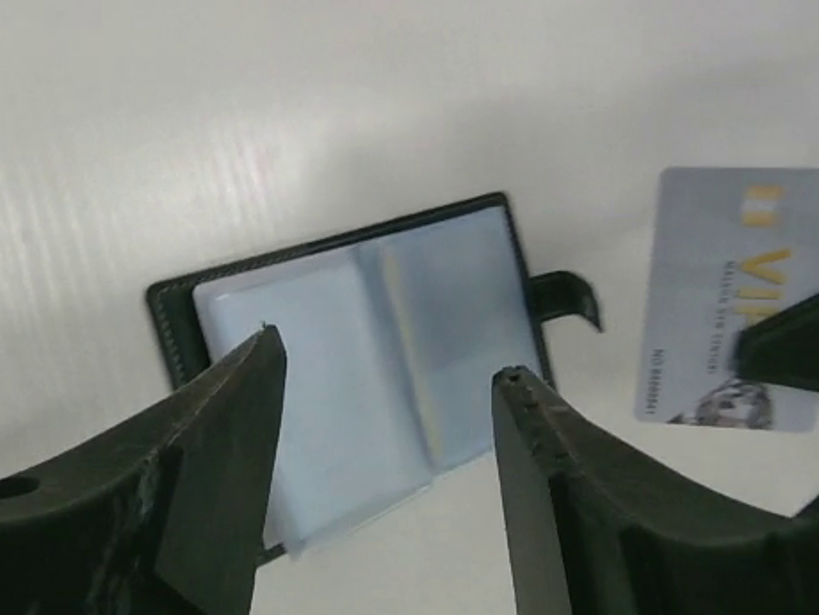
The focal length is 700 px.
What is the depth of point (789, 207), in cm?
18.6
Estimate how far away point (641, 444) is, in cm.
34.5
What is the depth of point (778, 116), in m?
0.419
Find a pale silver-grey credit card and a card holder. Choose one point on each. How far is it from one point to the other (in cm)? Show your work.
Pale silver-grey credit card: at (748, 241), depth ≈ 19.2 cm
Card holder: at (401, 316), depth ≈ 26.5 cm
Offset across the image ≈ 10.1 cm
Depth offset = 26.5 − 19.2 = 7.3 cm
Total distance = √(offset across the image² + depth offset²) = √(10.1² + 7.3²) = 12.5 cm
